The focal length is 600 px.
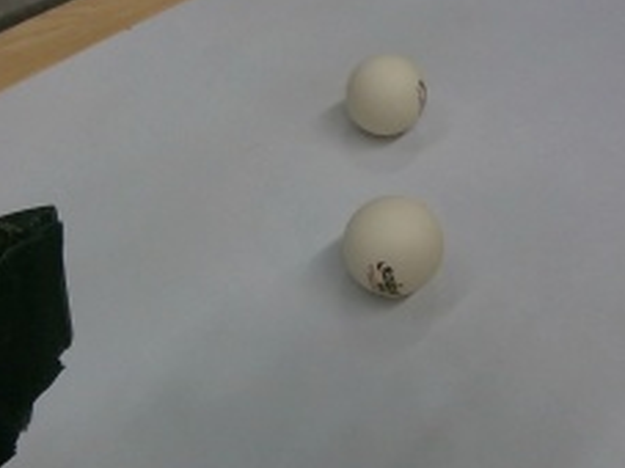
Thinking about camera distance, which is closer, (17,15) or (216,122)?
(216,122)

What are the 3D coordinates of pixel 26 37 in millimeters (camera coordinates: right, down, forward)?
(-206, -141, 419)

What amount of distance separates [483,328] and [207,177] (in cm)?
14.9

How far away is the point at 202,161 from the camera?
1.002 ft

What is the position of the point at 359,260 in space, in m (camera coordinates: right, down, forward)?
(0.018, 0.010, 0.230)

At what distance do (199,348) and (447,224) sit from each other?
4.82 inches

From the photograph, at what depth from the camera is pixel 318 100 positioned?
33.0 centimetres

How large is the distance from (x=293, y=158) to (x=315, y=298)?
0.08 meters

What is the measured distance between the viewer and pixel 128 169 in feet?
1.00

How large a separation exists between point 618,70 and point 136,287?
28.5 centimetres

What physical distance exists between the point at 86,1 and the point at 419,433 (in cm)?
39.8

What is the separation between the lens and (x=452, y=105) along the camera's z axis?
1.057 ft

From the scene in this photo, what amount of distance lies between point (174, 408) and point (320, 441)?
56 millimetres

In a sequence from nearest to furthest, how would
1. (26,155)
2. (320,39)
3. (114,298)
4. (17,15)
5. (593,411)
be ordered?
(593,411) → (114,298) → (26,155) → (320,39) → (17,15)

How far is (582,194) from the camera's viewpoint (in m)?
0.28

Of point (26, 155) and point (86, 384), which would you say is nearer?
point (86, 384)

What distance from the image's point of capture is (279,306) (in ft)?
0.82

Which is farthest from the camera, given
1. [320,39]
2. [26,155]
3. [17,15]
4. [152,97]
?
[17,15]

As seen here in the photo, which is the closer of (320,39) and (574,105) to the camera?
(574,105)

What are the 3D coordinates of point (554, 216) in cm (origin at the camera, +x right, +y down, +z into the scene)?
(11.0, -0.8, 27.3)

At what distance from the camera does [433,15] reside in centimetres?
37.7

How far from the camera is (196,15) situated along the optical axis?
389 millimetres

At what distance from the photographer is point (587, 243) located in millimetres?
263
